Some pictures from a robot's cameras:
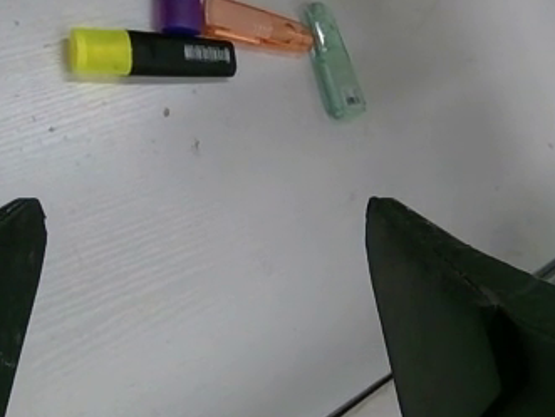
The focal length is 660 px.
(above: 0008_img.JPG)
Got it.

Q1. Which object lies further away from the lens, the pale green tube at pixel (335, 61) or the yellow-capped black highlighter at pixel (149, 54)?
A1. It would be the pale green tube.

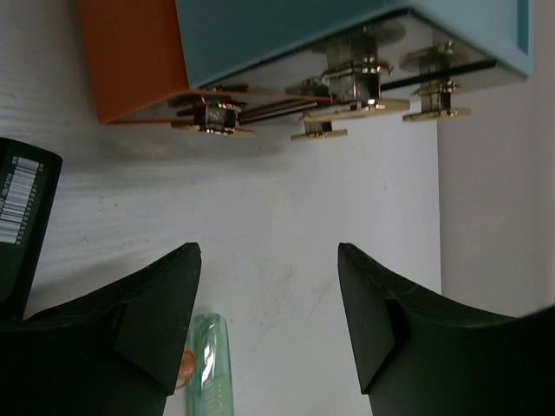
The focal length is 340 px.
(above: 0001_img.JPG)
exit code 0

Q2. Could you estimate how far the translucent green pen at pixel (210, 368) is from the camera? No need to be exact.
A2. Somewhere near 195 millimeters.

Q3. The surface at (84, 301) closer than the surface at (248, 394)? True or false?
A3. True

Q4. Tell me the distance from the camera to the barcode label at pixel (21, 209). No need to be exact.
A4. Close to 126 millimeters.

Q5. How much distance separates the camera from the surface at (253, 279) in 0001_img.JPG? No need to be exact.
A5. It's roughly 233 millimeters from the lens.

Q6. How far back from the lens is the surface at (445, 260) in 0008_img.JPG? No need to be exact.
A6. 104 millimeters or so.

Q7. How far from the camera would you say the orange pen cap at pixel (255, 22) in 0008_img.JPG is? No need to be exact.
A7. Roughly 417 millimeters.

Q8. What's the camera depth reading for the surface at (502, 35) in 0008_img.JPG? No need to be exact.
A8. Depth: 577 millimeters.

